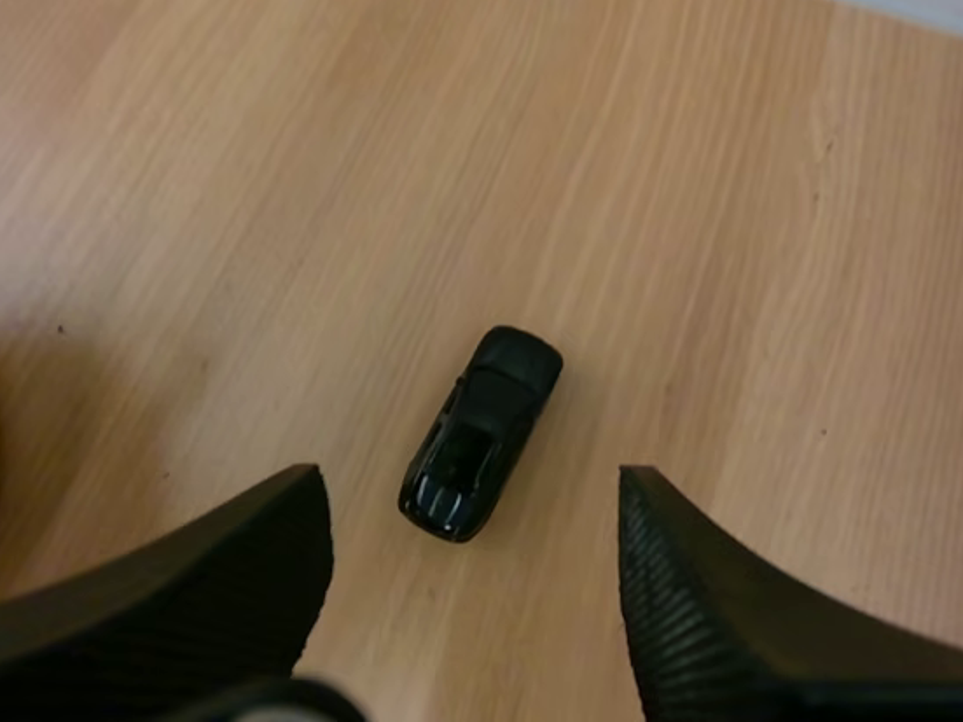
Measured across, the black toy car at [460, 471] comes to 1 in.
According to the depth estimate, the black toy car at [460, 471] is 8 in from the camera.
